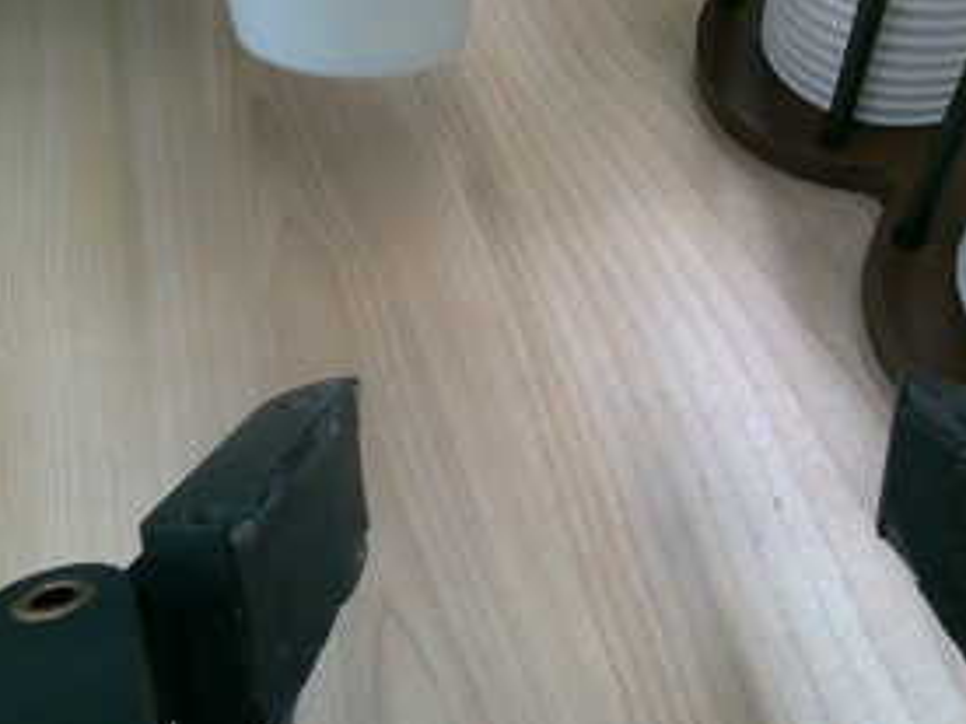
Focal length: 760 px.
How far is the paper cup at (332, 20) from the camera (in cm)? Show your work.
Real size ≈ 5.1 cm
Edge pixels: (236, 20), (467, 20)
Size in pixels = 467 − 236 = 231 px
Distance = focal length × real size ÷ size in pixels = 760 × 5.1 ÷ 231 = 16.8 cm
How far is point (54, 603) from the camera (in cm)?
6.6
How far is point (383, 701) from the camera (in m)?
0.17
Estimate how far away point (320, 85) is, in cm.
26.6
